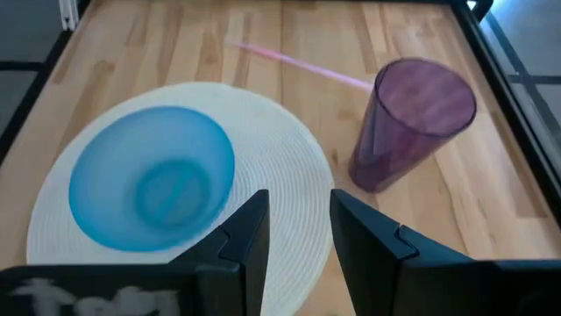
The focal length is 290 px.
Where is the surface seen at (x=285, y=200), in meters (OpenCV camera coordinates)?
(0.008, 0.055, 0.362)

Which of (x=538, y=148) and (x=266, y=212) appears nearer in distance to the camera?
(x=266, y=212)

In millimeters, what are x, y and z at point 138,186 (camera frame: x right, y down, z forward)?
(-177, 38, 360)

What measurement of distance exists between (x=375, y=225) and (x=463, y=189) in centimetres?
37.4

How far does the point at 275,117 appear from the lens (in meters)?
0.426

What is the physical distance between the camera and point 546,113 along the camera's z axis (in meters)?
1.568

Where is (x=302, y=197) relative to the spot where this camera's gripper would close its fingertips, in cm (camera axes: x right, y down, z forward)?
(2.0, 3.3, 25.6)

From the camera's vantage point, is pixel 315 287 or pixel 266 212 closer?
pixel 266 212

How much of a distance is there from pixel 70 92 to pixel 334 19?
0.473 m

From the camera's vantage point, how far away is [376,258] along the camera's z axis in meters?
0.074

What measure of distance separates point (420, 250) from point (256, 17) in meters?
0.561

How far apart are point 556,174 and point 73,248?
0.610 meters

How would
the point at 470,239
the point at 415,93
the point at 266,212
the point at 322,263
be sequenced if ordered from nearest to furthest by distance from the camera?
the point at 266,212 < the point at 415,93 < the point at 322,263 < the point at 470,239

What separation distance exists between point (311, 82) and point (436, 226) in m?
0.277

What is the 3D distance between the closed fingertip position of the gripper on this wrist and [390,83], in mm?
225

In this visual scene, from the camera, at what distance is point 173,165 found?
0.379m

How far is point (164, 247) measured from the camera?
0.295 meters

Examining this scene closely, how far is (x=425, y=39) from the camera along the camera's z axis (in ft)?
1.738

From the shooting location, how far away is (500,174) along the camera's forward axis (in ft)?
1.288

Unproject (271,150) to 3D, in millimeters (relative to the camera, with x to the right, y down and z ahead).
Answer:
(-11, -9, 398)

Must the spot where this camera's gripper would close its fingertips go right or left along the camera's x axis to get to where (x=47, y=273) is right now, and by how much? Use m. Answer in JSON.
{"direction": "left", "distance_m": 0.039}

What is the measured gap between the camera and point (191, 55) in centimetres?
48.6

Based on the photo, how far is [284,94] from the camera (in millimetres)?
451

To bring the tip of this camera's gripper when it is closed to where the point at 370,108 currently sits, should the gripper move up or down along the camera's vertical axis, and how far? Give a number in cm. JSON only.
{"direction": "up", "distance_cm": 6.5}

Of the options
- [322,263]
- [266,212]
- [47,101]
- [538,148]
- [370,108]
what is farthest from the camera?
[47,101]

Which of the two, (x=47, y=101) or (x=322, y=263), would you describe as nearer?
(x=322, y=263)

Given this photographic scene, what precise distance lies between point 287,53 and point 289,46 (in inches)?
0.79
